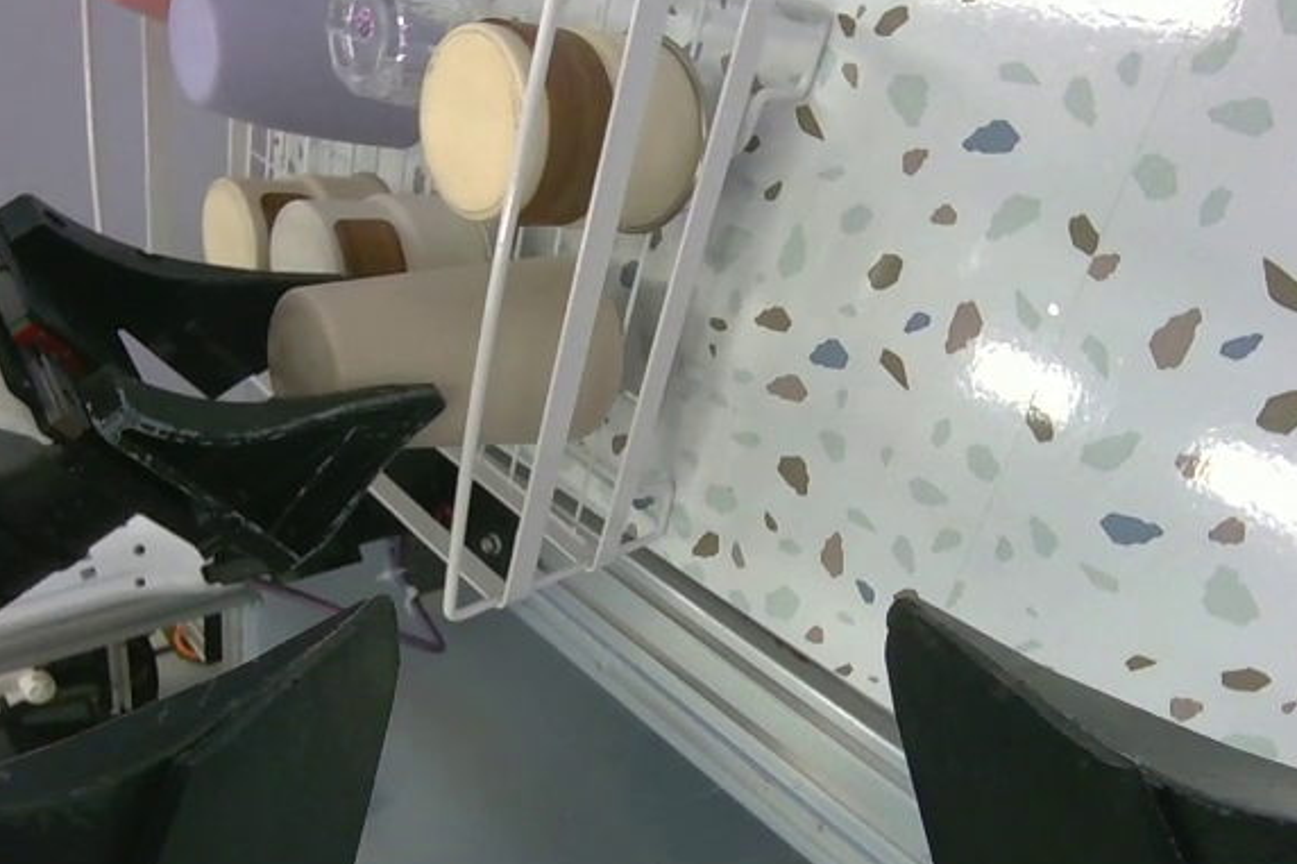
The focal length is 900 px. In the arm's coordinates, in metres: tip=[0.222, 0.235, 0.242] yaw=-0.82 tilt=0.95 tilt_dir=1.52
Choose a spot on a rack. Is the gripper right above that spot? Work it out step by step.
Rack: pixel (617, 515)
Spot straight below the gripper: (1101, 445)
Gap right in the picture ~ -0.191 m
Gap up in the picture ~ -0.051 m
Picture right, in the arm's axes = (cos(yaw), sin(yaw)) = (cos(-0.82), sin(-0.82)) = (0.682, -0.731)
Picture up, in the arm's axes = (-sin(yaw), cos(yaw)) = (0.731, 0.682)
Move = gap right * picture right + gap up * picture up = -0.191 * (0.682, -0.731) + (-0.051) * (0.731, 0.682) = (-0.168, 0.105) m
Target = tip + move = (0.222, 0.235) + (-0.168, 0.105) = (0.054, 0.340) m
Length of the move = sqrt((-0.168)**2 + 0.105**2) = 0.198 m
Lined up (within 0.02 m)? 0.198 >= 0.02, so no
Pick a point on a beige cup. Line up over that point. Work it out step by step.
Beige cup: pixel (386, 329)
Spot straight below the gripper: (1101, 445)
Gap right in the picture ~ -0.204 m
Gap up in the picture ~ 0.038 m
Picture right, in the arm's axes = (cos(yaw), sin(yaw)) = (cos(-0.82), sin(-0.82)) = (0.682, -0.731)
Picture up, in the arm's axes = (-sin(yaw), cos(yaw)) = (0.731, 0.682)
Move = gap right * picture right + gap up * picture up = -0.204 * (0.682, -0.731) + 0.038 * (0.731, 0.682) = (-0.111, 0.175) m
Target = tip + move = (0.222, 0.235) + (-0.111, 0.175) = (0.111, 0.410) m
Length of the move = sqrt((-0.111)**2 + 0.175**2) = 0.207 m
Lined up before moving (within 0.02 m)? 0.207 >= 0.02, so no
